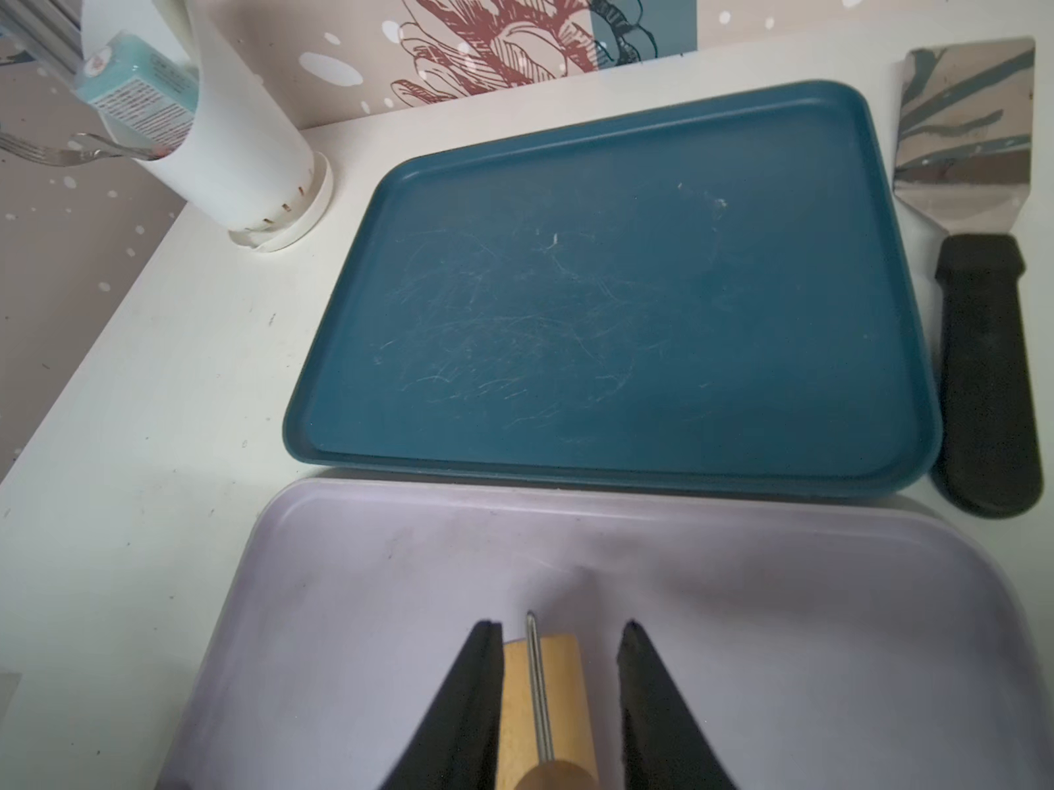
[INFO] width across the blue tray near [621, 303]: 38.6 centimeters
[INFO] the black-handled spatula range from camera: 25.9 centimeters
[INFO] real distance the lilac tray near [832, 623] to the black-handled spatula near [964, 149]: 26.4 centimeters
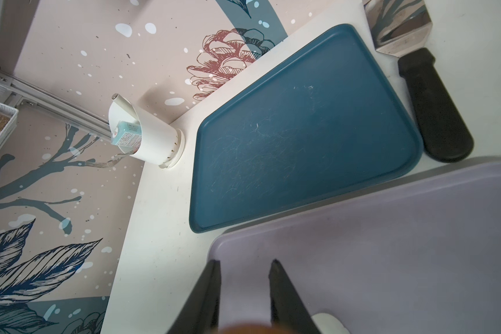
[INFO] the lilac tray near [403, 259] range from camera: 18.6 centimeters
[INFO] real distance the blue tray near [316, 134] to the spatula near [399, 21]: 18.7 centimeters
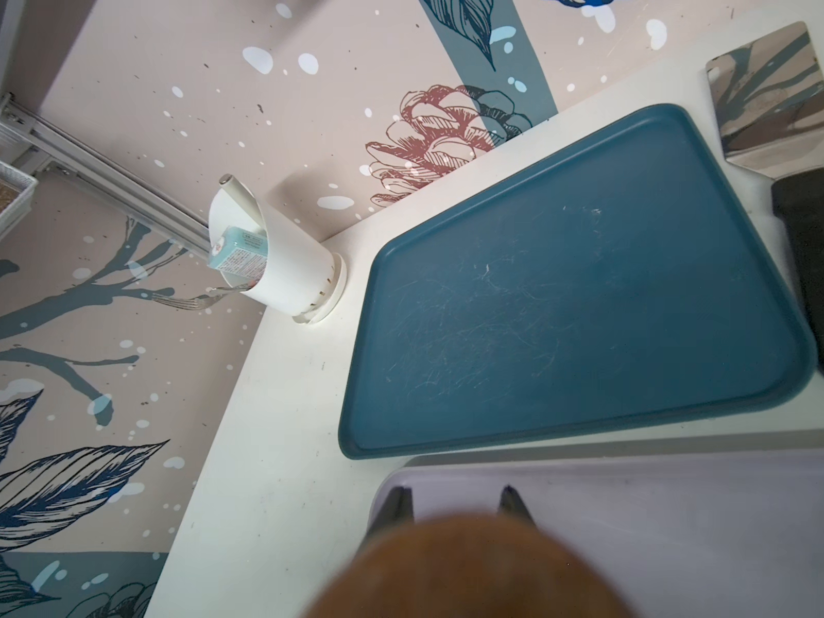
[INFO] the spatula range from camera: 26.0 centimeters
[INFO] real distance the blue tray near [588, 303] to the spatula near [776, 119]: 18.7 centimeters
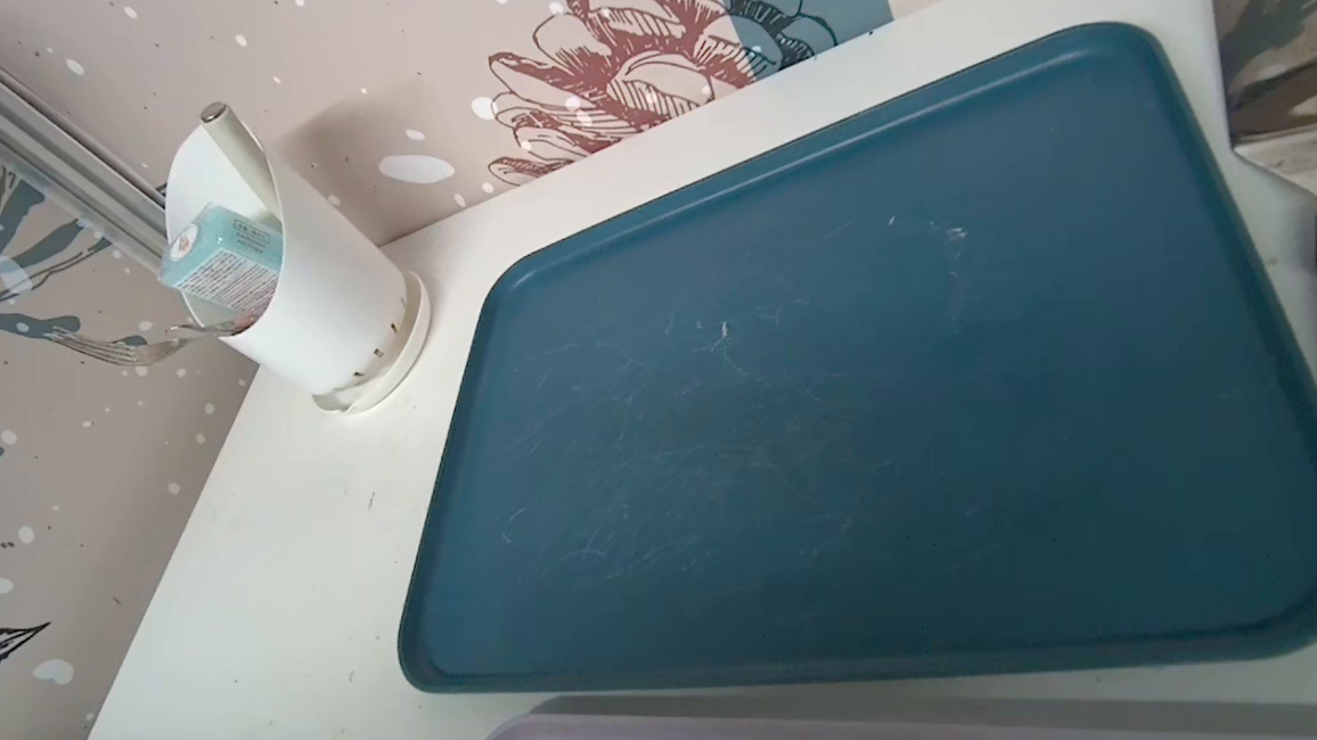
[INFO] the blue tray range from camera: 31.2 centimeters
